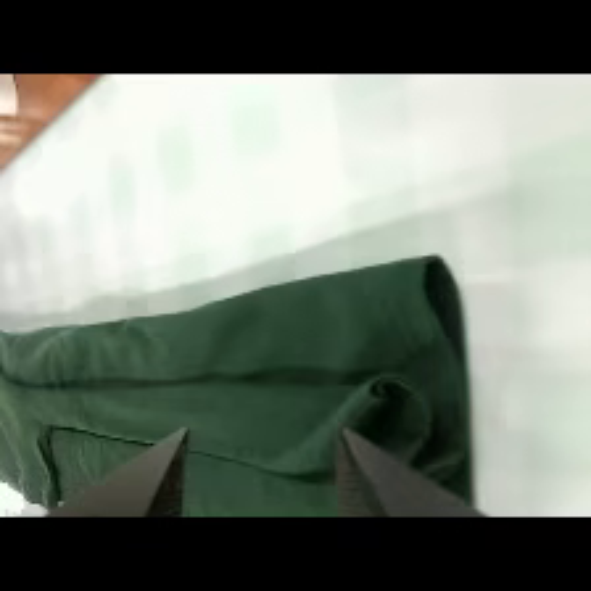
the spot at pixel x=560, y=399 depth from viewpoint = 214 millimeters
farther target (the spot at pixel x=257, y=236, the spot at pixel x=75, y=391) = The spot at pixel x=75, y=391
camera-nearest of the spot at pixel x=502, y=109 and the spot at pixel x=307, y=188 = The spot at pixel x=502, y=109
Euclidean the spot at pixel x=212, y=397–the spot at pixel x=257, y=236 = 93 millimeters
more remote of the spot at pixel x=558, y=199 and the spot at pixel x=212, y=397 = The spot at pixel x=212, y=397
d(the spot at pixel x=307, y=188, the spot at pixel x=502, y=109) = 101 millimeters
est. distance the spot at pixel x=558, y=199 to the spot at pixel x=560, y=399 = 70 millimeters
